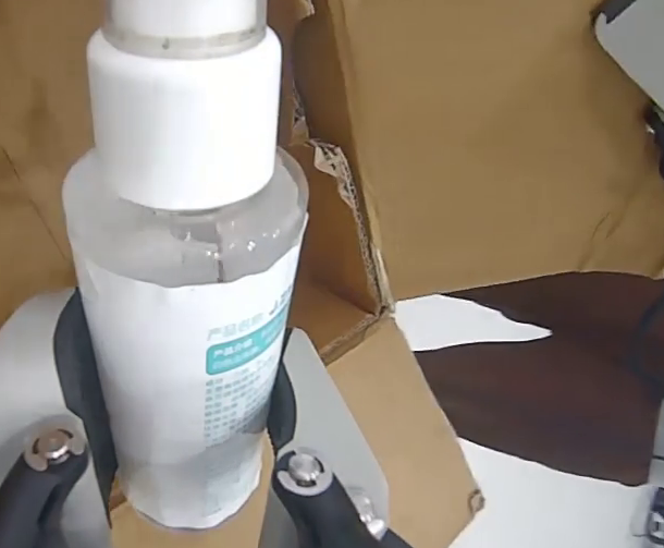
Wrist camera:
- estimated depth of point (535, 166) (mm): 231
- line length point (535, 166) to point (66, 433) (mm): 204
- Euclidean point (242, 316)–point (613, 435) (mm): 745
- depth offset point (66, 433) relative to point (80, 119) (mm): -258
